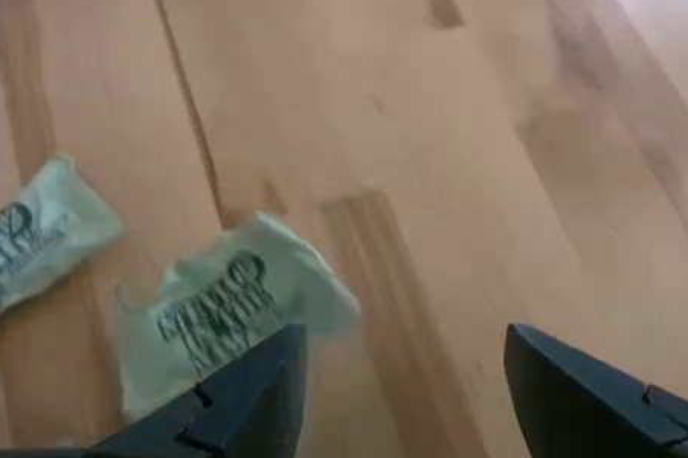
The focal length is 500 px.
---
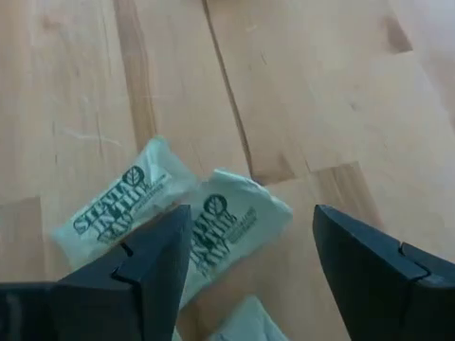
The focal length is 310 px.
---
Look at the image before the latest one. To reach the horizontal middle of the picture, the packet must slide right.
